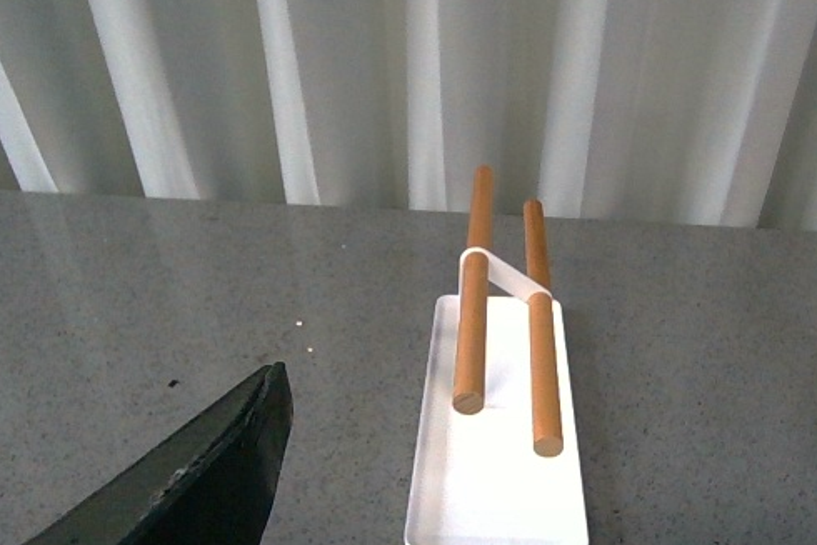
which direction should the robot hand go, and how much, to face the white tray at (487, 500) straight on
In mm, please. 12 mm to the left; 268 mm down.
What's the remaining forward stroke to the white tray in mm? 201 mm.
